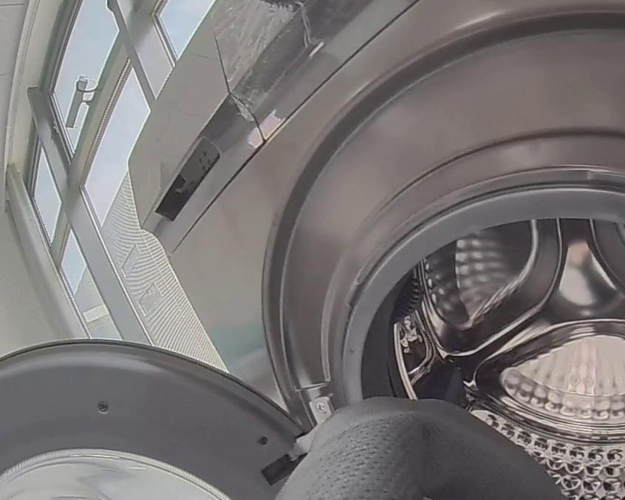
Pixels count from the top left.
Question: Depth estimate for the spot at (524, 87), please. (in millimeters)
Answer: ~149 mm

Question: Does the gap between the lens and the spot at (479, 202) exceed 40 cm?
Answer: no

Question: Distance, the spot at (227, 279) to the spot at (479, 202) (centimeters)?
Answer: ~23 cm

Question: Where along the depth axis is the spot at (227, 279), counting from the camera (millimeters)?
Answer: ~332 mm

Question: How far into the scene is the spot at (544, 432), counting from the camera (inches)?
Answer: ~17 in

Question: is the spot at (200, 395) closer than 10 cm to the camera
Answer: no

